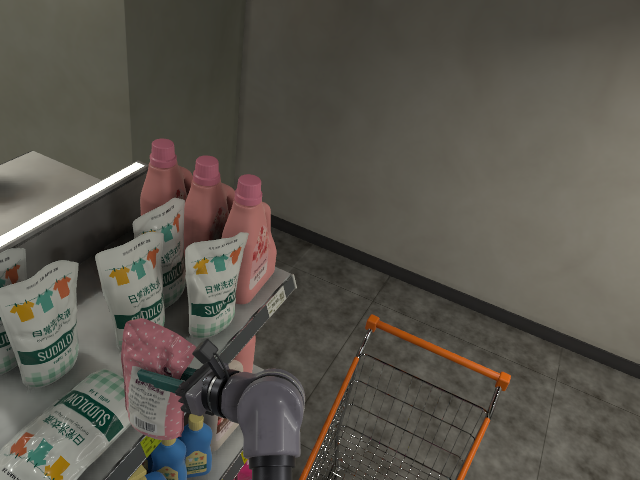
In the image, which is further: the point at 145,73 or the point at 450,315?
the point at 450,315

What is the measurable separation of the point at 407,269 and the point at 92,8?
2445 millimetres

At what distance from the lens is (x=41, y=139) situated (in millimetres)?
3358

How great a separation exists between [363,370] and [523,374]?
0.982 metres

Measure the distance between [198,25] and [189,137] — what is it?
662mm

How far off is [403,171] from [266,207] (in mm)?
2276

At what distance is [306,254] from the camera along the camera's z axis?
4089 mm

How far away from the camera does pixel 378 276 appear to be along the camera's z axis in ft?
13.136

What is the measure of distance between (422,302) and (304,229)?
99.0 centimetres

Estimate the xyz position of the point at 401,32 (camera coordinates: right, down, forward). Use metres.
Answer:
(0.451, -1.149, 3.191)

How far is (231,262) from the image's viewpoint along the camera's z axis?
1.305 m

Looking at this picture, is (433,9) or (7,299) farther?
(433,9)

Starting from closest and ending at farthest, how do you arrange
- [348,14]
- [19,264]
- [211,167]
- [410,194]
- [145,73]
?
1. [19,264]
2. [211,167]
3. [145,73]
4. [348,14]
5. [410,194]

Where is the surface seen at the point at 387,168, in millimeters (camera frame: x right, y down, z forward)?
(426, -452, 3640)

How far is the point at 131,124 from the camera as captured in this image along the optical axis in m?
2.987

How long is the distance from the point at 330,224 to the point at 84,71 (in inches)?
72.94

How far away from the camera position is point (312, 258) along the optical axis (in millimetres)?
4061

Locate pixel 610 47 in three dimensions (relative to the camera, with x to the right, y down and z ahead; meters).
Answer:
(1.401, -0.929, 2.780)

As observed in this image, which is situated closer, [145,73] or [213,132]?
[145,73]

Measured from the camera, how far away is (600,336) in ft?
11.622

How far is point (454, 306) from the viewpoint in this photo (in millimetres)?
3860

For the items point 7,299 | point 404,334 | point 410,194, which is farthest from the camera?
point 410,194

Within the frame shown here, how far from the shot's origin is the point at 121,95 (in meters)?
2.911
